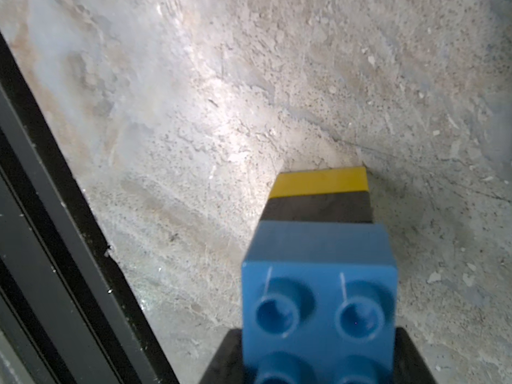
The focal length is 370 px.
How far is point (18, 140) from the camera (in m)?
0.13
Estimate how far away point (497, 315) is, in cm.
14.5
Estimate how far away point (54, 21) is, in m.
0.12
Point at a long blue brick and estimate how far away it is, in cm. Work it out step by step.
Position in the image: (321, 276)
Opposite edges: (243, 344), (393, 344)
Apparent size = 393 - 243 = 150 px
Actual size ≈ 3.3 cm
Distance = focal length × actual size / apparent size = 370 × 3.3 / 150 = 8.1 cm
